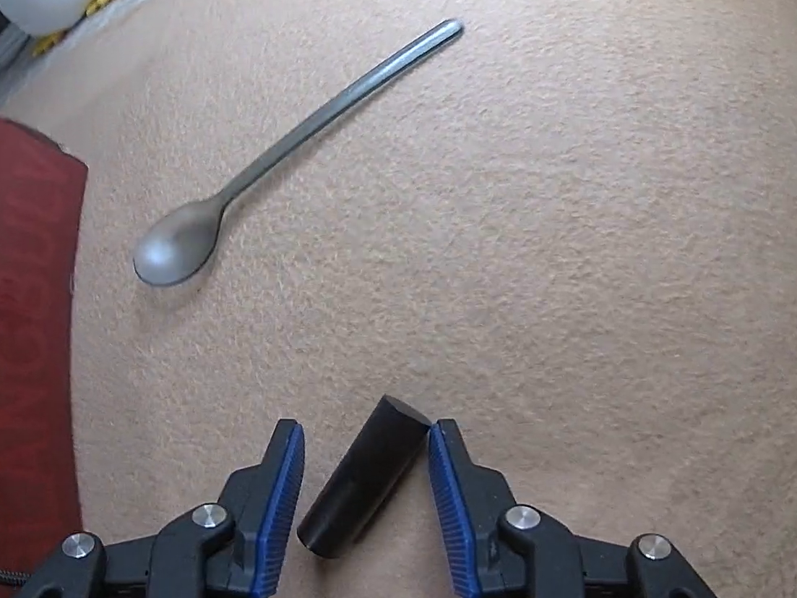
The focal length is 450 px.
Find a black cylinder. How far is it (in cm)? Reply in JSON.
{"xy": [392, 436], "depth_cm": 12.2}
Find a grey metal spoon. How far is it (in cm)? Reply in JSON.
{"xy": [175, 247], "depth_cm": 16.3}
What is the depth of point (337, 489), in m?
0.124
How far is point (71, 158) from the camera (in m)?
0.207
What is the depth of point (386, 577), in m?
0.127
